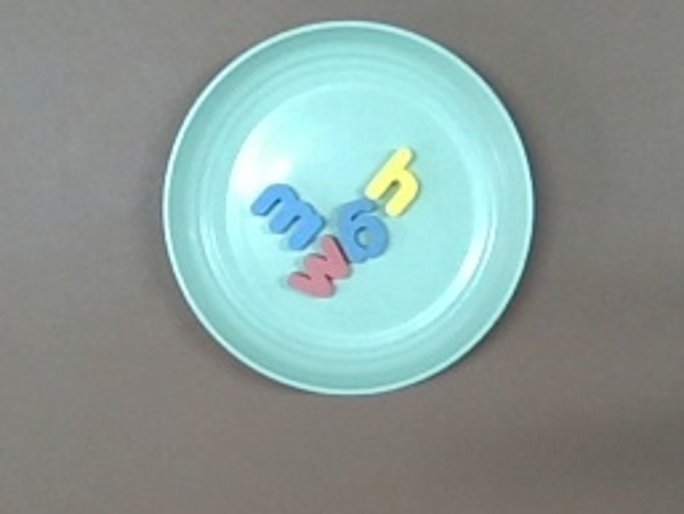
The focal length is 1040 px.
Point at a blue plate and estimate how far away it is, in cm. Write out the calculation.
Pixel: (347, 177)
Opposite edges: (347, 22), (347, 392)
Apparent span = 392 - 22 = 370 px
Actual span ≈ 19.9 cm
Distance = focal length · actual span / apparent span = 1040 · 19.9 / 370 = 55.9 cm
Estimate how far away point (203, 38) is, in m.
0.567
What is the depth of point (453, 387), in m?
0.595
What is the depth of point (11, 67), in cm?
57.2
